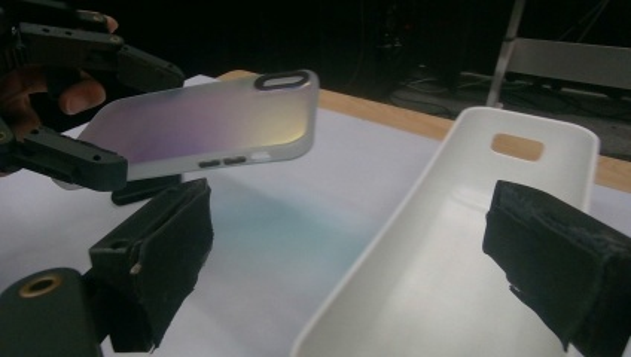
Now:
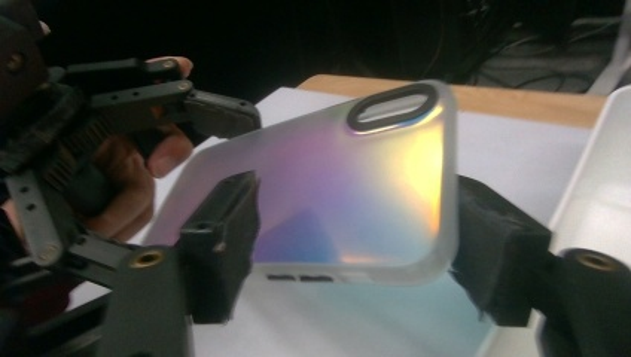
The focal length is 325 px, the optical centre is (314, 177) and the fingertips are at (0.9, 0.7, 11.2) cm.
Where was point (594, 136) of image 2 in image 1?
[446, 140]
